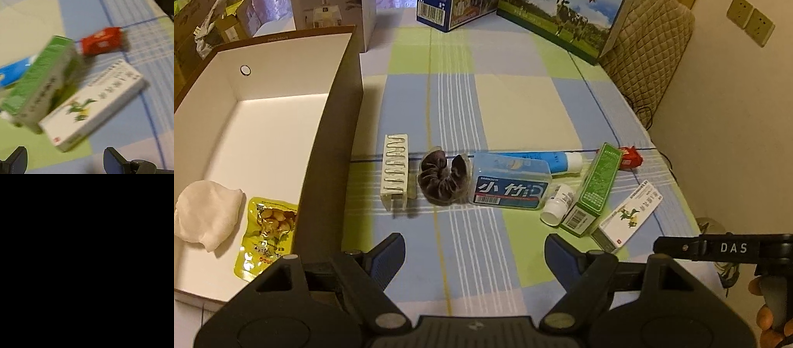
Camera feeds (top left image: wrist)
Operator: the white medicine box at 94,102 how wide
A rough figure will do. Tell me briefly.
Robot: The width of the white medicine box at 94,102 is 2 in.
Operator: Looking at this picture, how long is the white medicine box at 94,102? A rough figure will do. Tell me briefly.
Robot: The longest visible dimension of the white medicine box at 94,102 is 5 in.
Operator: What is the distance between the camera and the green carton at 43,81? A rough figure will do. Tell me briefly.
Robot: The distance between the lens and the green carton at 43,81 is 10 in.
